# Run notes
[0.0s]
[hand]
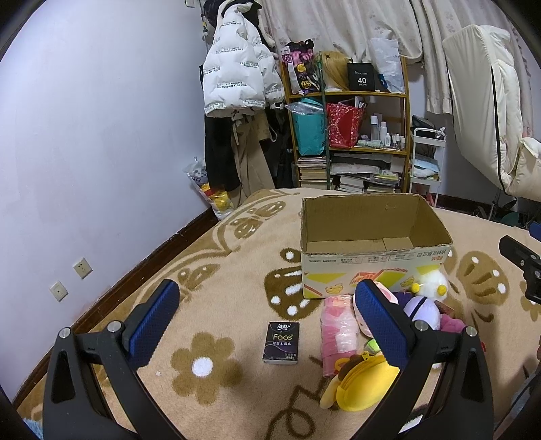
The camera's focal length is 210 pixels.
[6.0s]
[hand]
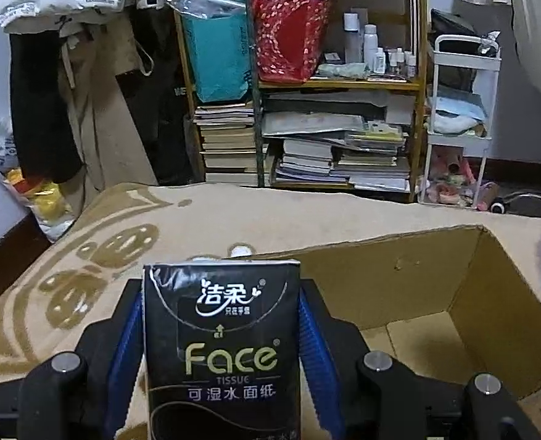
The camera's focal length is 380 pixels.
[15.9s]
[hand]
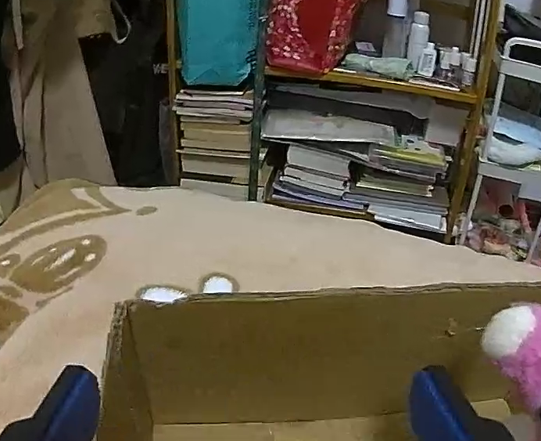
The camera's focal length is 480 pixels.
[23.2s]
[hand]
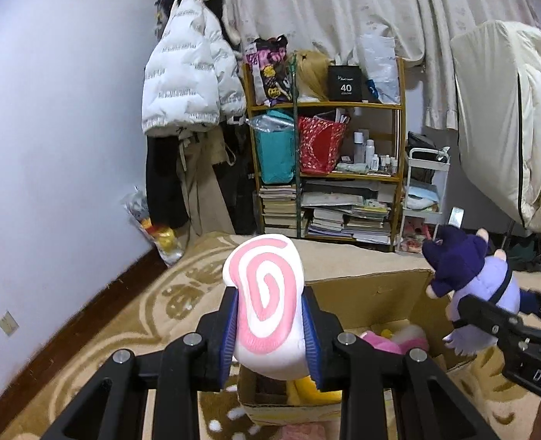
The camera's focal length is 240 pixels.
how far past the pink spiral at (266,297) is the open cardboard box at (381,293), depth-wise By about 169mm.
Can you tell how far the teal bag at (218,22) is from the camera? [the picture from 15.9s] 918mm.
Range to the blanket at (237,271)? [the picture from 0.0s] Roughly 407mm from the viewpoint.
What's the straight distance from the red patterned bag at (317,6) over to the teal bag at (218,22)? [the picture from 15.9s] ~204mm
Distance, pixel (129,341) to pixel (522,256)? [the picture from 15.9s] About 1097mm apart.
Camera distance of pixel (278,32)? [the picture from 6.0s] I'd estimate 932mm.
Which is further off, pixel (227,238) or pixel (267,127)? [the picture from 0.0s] The farther one is pixel (267,127).
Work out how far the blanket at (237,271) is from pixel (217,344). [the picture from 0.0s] ~159mm
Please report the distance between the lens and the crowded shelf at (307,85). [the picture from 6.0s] Close to 1008mm.
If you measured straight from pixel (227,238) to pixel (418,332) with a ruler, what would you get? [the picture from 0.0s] Close to 508mm.
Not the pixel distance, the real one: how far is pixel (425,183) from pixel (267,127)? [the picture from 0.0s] Looks like 992mm.
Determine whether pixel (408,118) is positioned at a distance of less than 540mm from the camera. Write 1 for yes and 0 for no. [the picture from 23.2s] 0
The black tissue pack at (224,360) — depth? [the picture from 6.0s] Close to 98mm.
